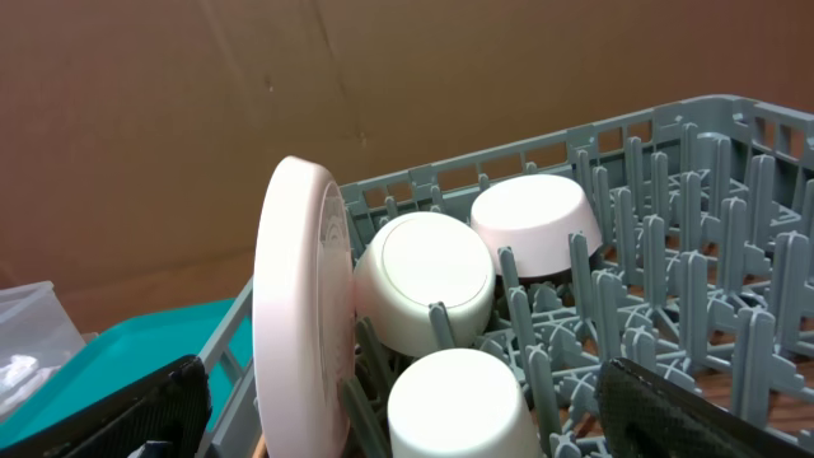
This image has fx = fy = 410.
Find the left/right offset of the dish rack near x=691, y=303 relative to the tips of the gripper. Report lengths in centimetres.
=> right: 17.7 cm
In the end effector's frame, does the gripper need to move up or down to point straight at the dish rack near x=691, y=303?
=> down
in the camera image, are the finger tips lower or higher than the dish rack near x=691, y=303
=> lower
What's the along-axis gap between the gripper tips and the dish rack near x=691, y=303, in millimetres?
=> ~140 mm
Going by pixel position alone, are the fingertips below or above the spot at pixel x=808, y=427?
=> above
